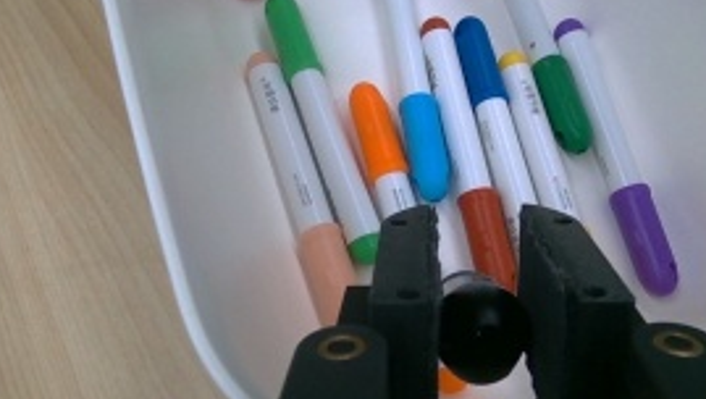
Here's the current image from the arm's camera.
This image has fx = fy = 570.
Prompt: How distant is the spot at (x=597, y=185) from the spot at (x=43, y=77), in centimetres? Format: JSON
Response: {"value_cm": 25.7}

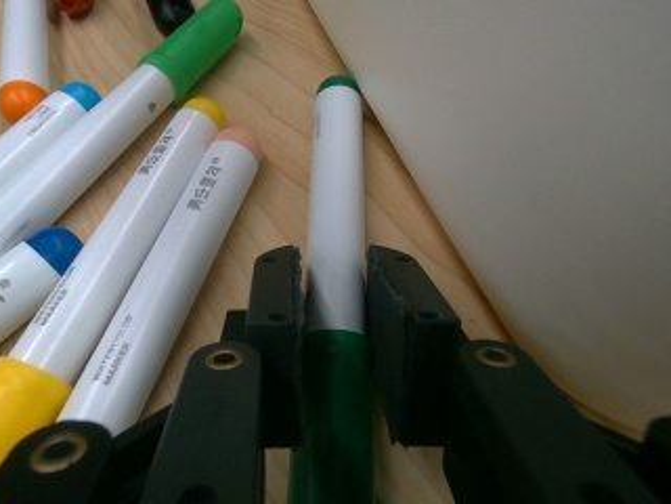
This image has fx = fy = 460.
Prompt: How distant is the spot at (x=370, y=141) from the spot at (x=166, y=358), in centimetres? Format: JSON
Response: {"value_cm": 8.8}

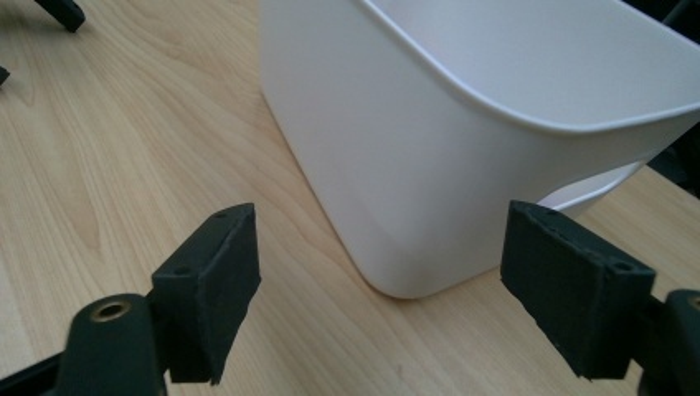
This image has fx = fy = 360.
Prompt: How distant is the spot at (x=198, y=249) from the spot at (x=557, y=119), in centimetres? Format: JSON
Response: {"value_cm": 27.6}

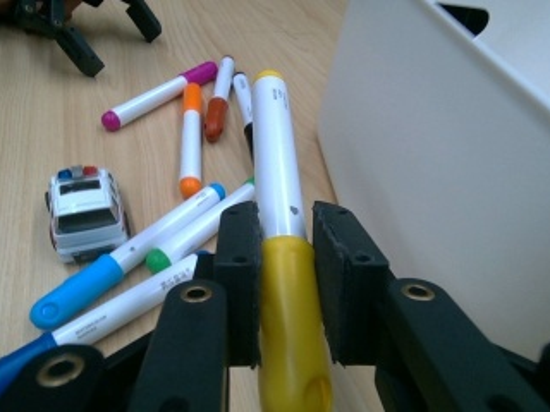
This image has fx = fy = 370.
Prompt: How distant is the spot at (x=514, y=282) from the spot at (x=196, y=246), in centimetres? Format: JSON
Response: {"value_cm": 15.8}

